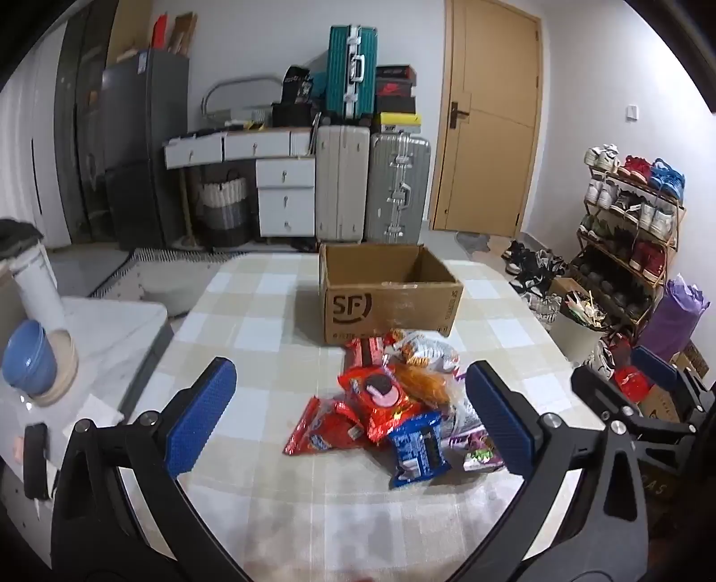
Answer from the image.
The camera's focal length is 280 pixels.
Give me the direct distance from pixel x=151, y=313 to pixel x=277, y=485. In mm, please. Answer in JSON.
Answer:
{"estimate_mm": 563}
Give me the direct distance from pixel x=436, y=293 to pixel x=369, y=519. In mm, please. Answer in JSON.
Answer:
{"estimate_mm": 319}
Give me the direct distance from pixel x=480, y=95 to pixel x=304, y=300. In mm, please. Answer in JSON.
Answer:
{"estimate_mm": 2692}
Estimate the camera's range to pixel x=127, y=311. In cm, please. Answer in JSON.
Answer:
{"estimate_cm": 55.6}
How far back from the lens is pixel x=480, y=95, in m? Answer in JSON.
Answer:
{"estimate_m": 1.956}
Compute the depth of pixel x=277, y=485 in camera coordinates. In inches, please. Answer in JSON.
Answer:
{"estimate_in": 8.9}
